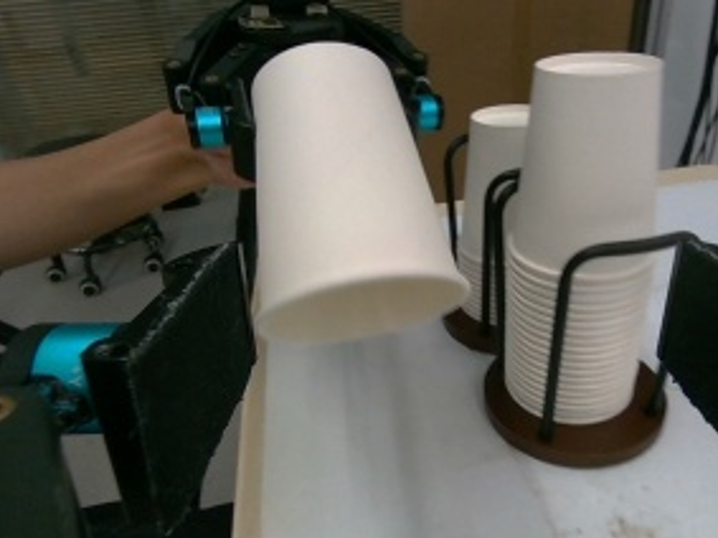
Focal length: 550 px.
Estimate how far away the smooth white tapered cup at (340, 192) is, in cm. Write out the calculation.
True size ≈ 5.5 cm
Edge pixels: (257, 194), (429, 190)
Apparent size = √((429 − 257)² + (194 − 190)²) = 172 px
Depth = focal length × true size / apparent size = 550 × 5.5 / 172 = 17.6 cm
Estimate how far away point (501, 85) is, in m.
1.954
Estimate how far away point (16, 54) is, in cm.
241.0
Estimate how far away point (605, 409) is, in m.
0.302
